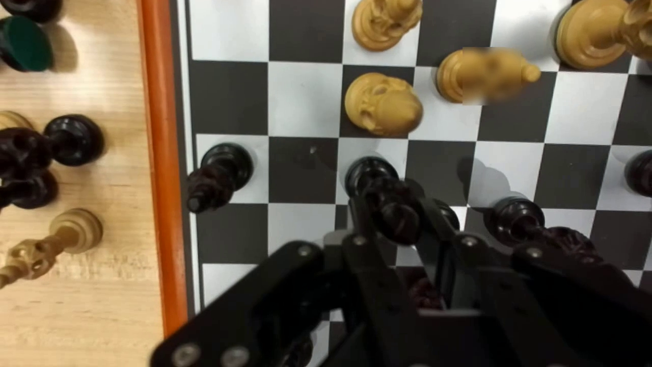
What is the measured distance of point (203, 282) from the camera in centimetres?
23.5

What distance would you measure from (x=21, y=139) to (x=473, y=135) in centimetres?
23.0

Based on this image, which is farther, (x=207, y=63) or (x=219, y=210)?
(x=219, y=210)

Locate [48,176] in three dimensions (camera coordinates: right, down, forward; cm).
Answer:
(-17.1, -0.5, 22.9)

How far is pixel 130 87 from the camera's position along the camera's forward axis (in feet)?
0.721

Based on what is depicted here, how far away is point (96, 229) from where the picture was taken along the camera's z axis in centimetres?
23.8

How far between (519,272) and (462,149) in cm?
10.9

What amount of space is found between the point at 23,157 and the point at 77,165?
0.051 meters

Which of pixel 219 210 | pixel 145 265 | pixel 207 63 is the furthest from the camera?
pixel 145 265

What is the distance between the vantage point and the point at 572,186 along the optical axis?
0.222 metres

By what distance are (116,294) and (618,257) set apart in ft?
1.080

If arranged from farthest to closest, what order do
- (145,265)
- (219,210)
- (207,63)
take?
1. (145,265)
2. (219,210)
3. (207,63)

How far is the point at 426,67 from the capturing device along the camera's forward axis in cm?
20.3

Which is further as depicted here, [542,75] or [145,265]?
[145,265]

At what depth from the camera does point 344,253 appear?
11.9 cm

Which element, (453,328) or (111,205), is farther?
(111,205)

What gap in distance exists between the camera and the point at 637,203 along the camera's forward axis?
225 millimetres

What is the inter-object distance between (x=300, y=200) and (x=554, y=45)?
0.534 ft

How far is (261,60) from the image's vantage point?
20.0cm

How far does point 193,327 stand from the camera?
0.283 feet

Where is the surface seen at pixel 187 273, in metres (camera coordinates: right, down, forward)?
(-0.087, 0.056, 0.233)

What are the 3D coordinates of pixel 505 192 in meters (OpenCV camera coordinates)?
(0.106, 0.005, 0.222)

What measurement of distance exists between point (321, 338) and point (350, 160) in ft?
0.402
